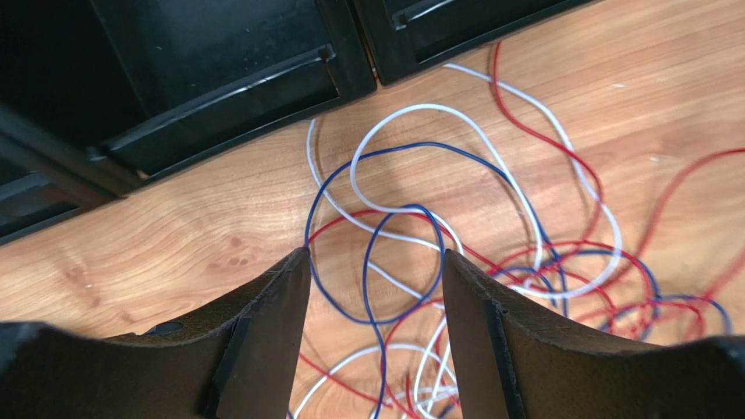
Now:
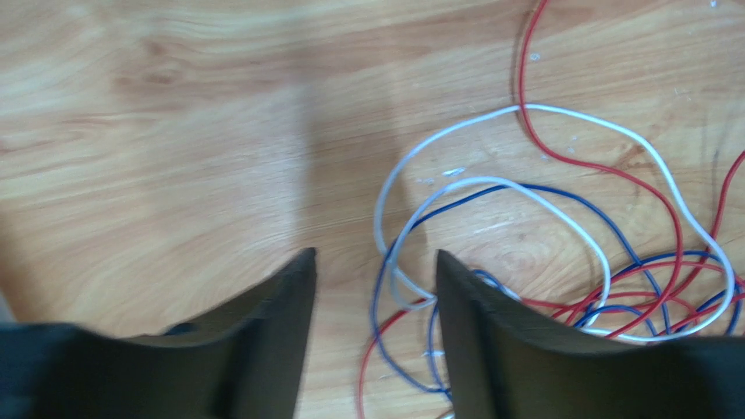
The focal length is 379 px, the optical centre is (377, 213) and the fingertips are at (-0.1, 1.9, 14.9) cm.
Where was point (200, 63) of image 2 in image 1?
[267, 247]
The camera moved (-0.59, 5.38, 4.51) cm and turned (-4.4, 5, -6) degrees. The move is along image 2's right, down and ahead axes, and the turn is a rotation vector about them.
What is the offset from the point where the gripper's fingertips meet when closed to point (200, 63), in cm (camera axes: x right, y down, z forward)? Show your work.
Match in image 1: (267, 247)
Lens distortion: small
Corrected for the turn = (267, 247) rotated by (4.4, -5, 6) degrees = (229, 205)
Shift in y = 205 - 63 = 142 px
Pixels from centre = 205 - 213 = -8 px
Depth = (focal length * move down - pixels from centre * move ahead) / shift = (379 * 5.38 - (-8) * 4.51) / 142 = (2039.02 - (-36.08)) / 142 = 2075.1 / 142 = 14.6 cm
Right of the camera = (x - centre x) * depth / focal length = (200 - 377) * 14.6 / 379 = -6.8 cm
Down from the camera = (y - centre y) * depth / focal length = (63 - 213) * 14.6 / 379 = -5.8 cm
Offset = (right, down, depth) - fingertips = (-6.8, -5.8, 14.6) - (-0.1, 1.9, 14.9) = (-6.7, -7.7, -0.3) cm
If I closed now, would that point be between the fingertips? no
